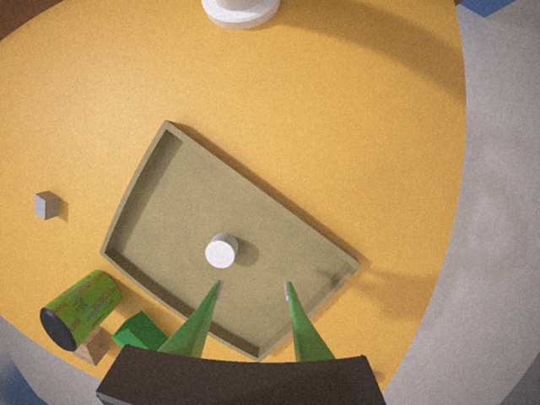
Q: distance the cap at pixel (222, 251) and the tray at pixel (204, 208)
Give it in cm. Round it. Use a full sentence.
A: The real-world distance between the cap at pixel (222, 251) and the tray at pixel (204, 208) is approximately 5 centimeters.
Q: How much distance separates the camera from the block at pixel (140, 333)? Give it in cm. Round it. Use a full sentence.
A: In this image, the depth of the block at pixel (140, 333) is roughly 27 centimeters.
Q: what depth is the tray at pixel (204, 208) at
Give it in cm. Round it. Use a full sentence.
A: The camera sees the tray at pixel (204, 208) at a depth of 26 centimeters.
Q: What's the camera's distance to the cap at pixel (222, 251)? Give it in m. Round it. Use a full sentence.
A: The cap at pixel (222, 251) lies at roughly 0.24 meters from the camera.
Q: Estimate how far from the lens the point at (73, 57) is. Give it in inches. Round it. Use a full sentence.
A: The camera sees the point at (73, 57) at a depth of 9 inches.
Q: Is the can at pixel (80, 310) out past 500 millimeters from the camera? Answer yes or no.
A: No
